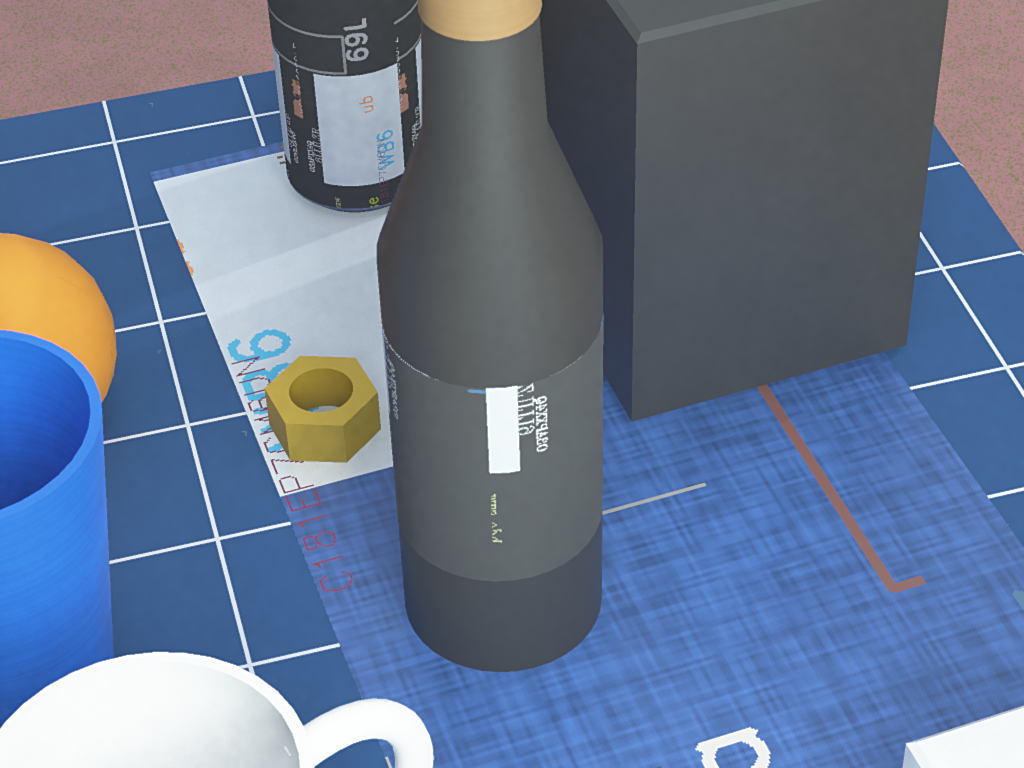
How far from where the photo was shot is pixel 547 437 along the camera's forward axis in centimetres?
63.0

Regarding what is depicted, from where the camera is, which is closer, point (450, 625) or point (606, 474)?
point (450, 625)

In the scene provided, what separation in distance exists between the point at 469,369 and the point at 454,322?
0.016 meters

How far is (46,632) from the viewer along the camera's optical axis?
0.637m

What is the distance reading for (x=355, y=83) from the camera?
0.806 metres

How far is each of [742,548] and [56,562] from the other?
0.717 ft

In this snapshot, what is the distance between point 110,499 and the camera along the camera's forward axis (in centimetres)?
74.8

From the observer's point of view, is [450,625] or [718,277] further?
[718,277]

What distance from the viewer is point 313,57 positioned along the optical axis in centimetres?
80.1

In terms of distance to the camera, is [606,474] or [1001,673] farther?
[606,474]

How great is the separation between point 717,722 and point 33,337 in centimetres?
22.3

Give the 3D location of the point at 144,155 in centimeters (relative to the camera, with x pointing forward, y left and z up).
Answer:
(87.8, 13.8, 8.6)

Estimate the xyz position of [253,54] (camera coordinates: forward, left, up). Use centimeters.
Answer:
(228.6, 25.2, 32.1)

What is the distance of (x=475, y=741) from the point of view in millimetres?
673

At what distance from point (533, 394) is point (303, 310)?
0.694ft

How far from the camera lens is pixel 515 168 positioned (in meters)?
0.582

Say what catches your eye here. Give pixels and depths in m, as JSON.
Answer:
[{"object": "nut", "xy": [320, 390], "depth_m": 0.771}]

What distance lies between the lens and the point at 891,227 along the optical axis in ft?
2.454
